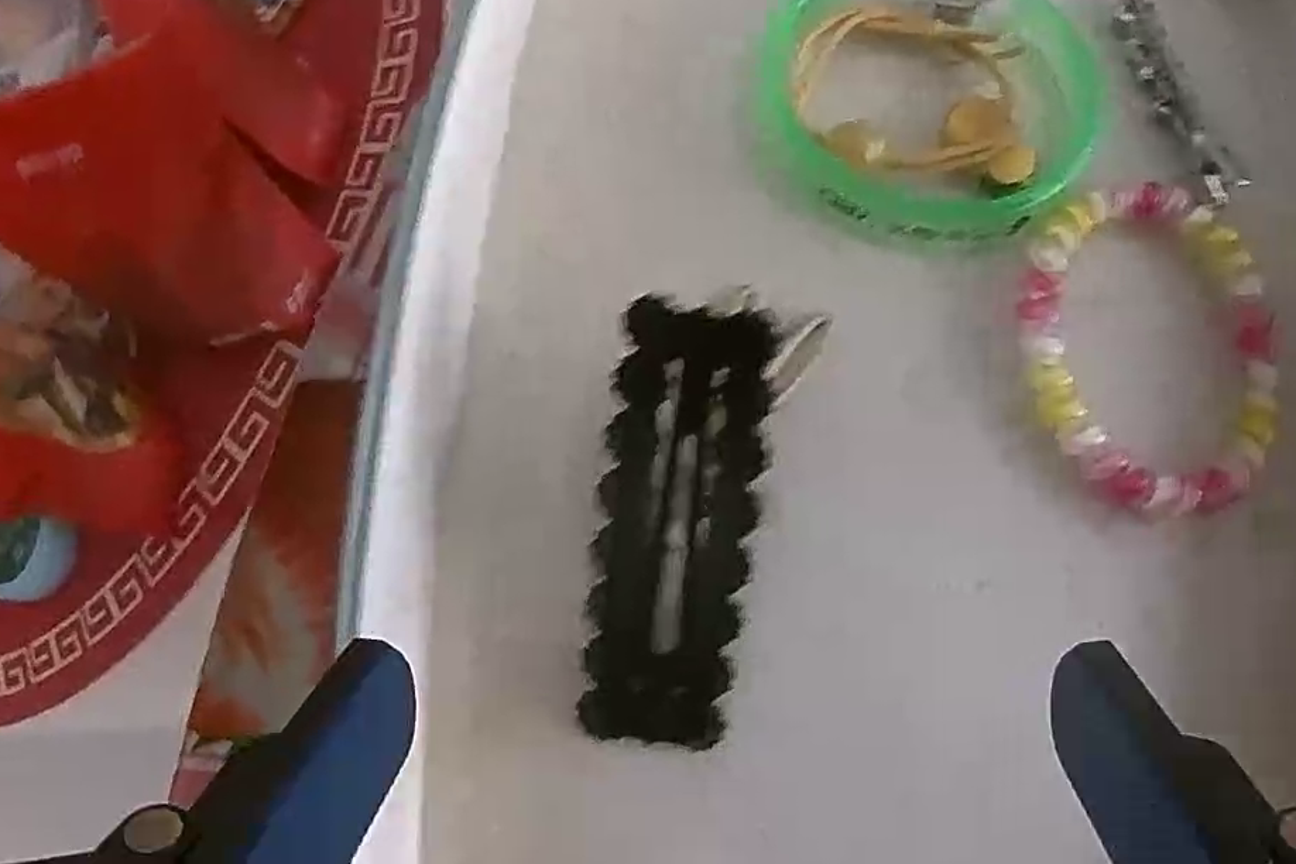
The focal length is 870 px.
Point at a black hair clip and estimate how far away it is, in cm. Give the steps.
Pixel: (675, 527)
Opposite edges: (596, 505), (756, 532)
Size in pixels = sqrt((756 - 596)^2 + (532 - 505)^2) = 162 px
True size ≈ 2.9 cm
Distance = focal length * true size / size in pixels = 870 * 2.9 / 162 = 15.6 cm
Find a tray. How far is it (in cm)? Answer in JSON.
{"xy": [496, 237], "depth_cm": 18.7}
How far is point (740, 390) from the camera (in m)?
0.15
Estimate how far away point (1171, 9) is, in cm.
19.3
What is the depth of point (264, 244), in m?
0.35
